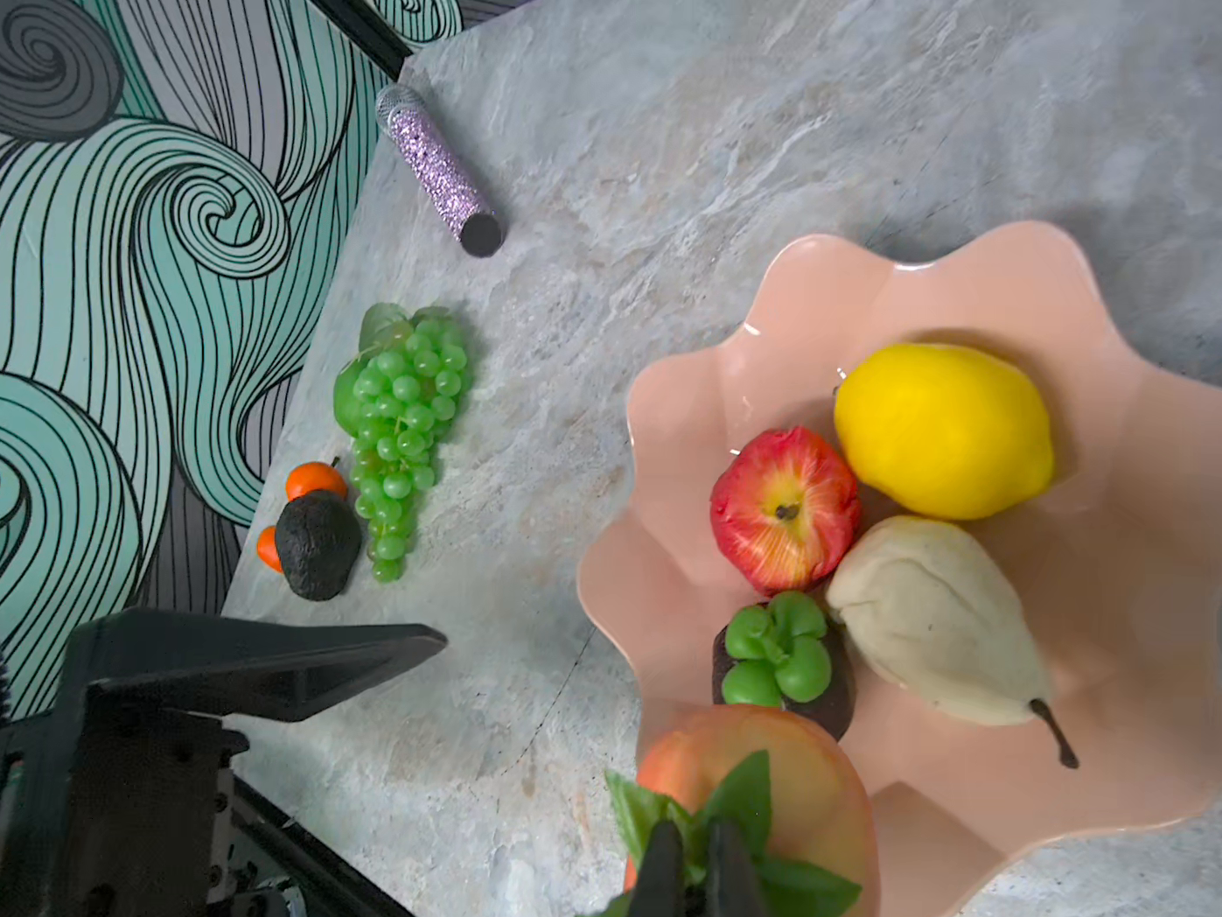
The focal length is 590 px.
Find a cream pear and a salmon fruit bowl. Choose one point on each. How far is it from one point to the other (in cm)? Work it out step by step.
Cream pear: pixel (934, 619), depth ≈ 20.1 cm
Salmon fruit bowl: pixel (1147, 542), depth ≈ 20.5 cm
Gap across the image ≈ 7.9 cm
Depth gap = 20.5 − 20.1 = 0.4 cm
Straight-line distance = √(gap across the image² + depth gap²) = √(7.9² + 0.4²) = 7.9 cm
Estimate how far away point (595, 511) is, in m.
0.377
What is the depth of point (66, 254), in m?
0.500
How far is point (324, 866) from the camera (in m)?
0.423
